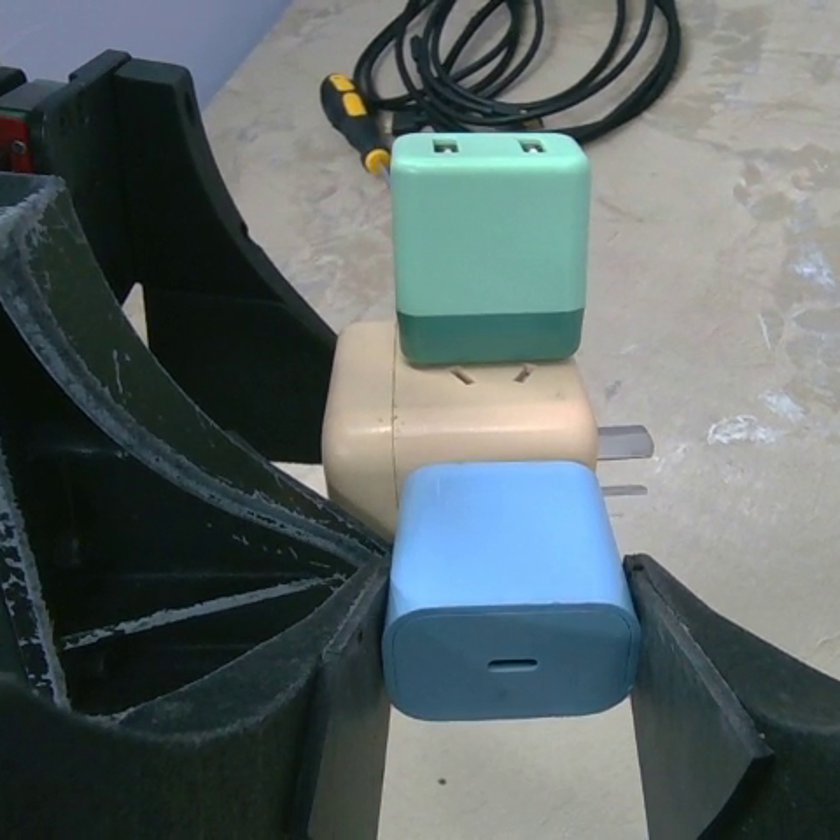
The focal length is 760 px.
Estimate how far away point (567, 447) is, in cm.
15.5
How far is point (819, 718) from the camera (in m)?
0.068
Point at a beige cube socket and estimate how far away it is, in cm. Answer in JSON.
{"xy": [413, 419], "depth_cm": 15.7}
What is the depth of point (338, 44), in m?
0.599
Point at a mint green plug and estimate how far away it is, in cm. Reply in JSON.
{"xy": [490, 191], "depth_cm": 15.1}
